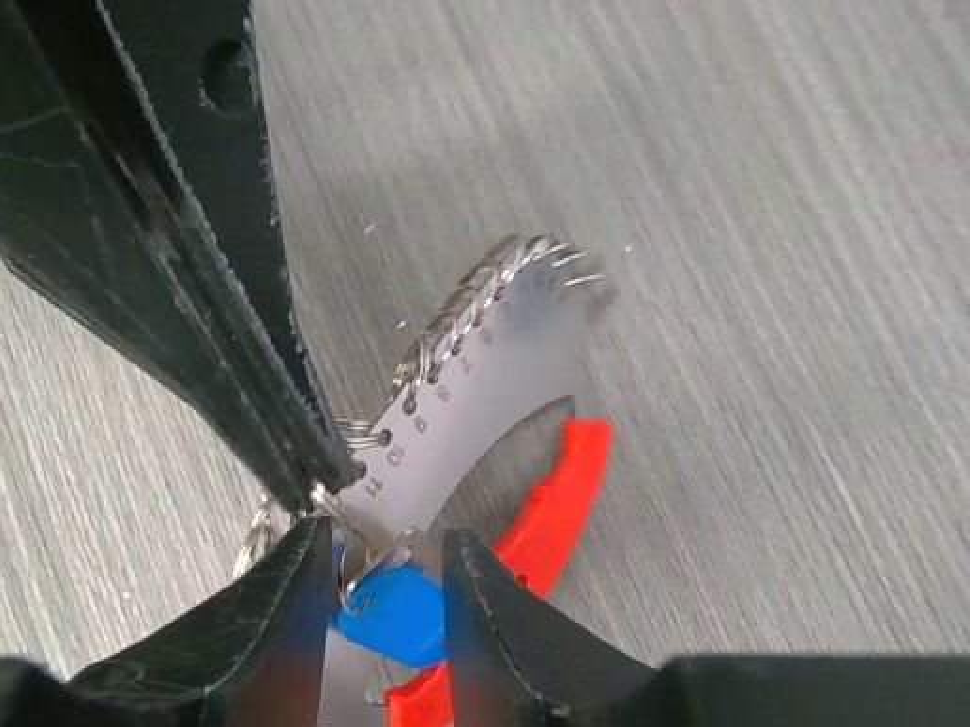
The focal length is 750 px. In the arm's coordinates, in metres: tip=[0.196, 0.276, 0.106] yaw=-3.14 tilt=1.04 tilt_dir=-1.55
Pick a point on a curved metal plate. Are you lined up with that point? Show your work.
Curved metal plate: at (460, 410)
Spot straight below the gripper: (386, 549)
Error right in the picture: about 0.018 m
Error up in the picture: about 0.039 m
Picture right, in the arm's axes = (cos(yaw), sin(yaw)) = (cos(-3.14), sin(-3.14)) = (-1.000, -0.002)
Picture up, in the arm's axes = (-sin(yaw), cos(yaw)) = (0.002, -1.000)
Move = error right * picture right + error up * picture up = 0.018 * (-1.000, -0.002) + 0.039 * (0.002, -1.000) = (-0.018, -0.039) m
Target = tip + move = (0.196, 0.276) + (-0.018, -0.039) = (0.178, 0.237) m
Length of the move = sqrt((-0.018)^2 + (-0.039)^2) = 0.043 m
Lined up (within 0.02 m)? 0.043 >= 0.02, so no
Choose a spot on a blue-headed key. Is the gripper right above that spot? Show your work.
Blue-headed key: at (399, 617)
Spot straight below the gripper: (386, 549)
Error right in the picture: about 0.002 m
Error up in the picture: about -0.016 m
Picture right, in the arm's axes = (cos(yaw), sin(yaw)) = (cos(-3.14), sin(-3.14)) = (-1.000, -0.002)
Picture up, in the arm's axes = (-sin(yaw), cos(yaw)) = (0.002, -1.000)
Move = error right * picture right + error up * picture up = 0.002 * (-1.000, -0.002) + (-0.016) * (0.002, -1.000) = (-0.002, 0.016) m
Target = tip + move = (0.196, 0.276) + (-0.002, 0.016) = (0.194, 0.292) m
Length of the move = sqrt((-0.002)^2 + 0.016^2) = 0.016 m
Lined up (within 0.02 m)? 0.016 < 0.02, so yes
